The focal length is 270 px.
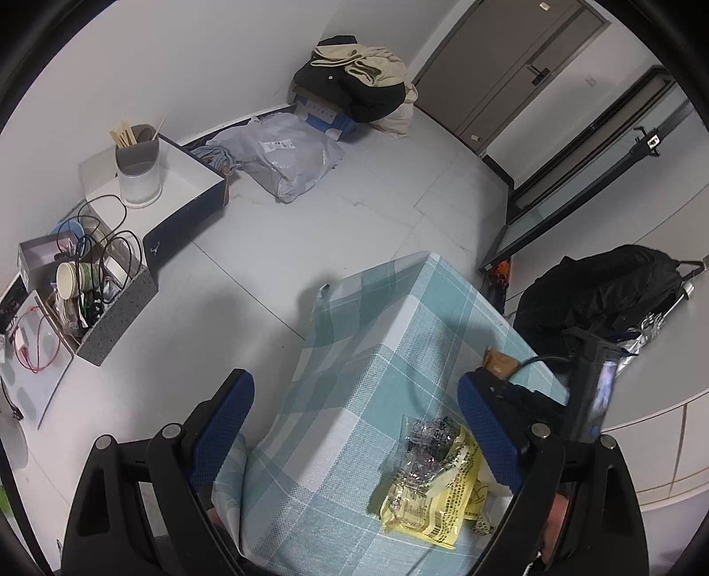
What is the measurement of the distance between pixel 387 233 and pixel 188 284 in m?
0.668

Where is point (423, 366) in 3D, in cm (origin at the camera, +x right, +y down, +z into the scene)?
(6.8, 6.2, 25.4)

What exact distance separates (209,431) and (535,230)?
1065 mm

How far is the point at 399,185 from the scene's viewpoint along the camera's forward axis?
3.651 ft

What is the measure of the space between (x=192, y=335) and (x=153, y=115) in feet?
1.976

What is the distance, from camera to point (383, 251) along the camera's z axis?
0.895m

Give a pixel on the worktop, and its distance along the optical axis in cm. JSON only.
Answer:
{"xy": [355, 377], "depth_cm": 23.1}

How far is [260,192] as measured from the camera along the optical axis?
776 millimetres

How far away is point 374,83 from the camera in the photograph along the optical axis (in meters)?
0.733

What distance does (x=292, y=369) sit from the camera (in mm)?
612

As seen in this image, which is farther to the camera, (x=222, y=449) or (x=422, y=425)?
(x=422, y=425)

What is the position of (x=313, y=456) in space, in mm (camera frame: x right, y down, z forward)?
(-30, 115, 180)

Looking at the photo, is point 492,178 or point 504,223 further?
point 492,178

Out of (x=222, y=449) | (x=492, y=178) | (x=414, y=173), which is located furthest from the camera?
(x=492, y=178)

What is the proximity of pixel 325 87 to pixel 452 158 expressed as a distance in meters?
1.155

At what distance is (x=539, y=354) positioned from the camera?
19.88 inches

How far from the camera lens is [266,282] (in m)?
0.669

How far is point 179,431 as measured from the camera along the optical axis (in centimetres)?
6.6
